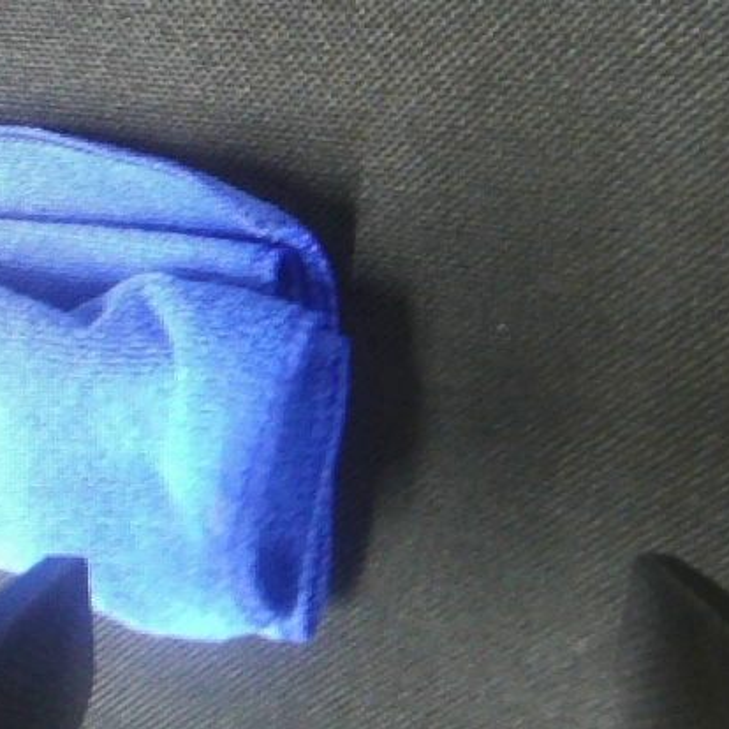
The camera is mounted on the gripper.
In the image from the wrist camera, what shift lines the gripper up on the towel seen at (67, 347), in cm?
5 cm to the left and 2 cm up
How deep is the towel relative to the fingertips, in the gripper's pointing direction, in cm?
about 6 cm
